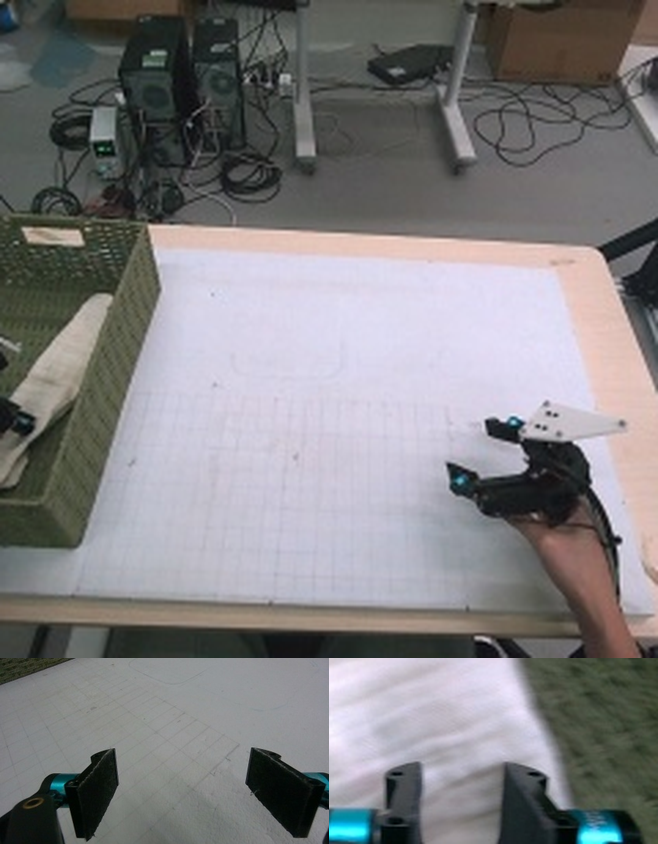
The cloth near (405,679) — depth (cm)? Roughly is fine.
Answer:
Roughly 13 centimeters from the viewpoint.
how far away is the spot at pixel (452,807) from the camera in this shot
Use cm. Roughly is fine.
Answer:
Depth: 12 centimeters.
Measure how far the cloth near (405,679) and the spot at pixel (501,811) are from each other. Use cm. Roughly is fine.
Answer:
About 6 centimeters, straight-line.
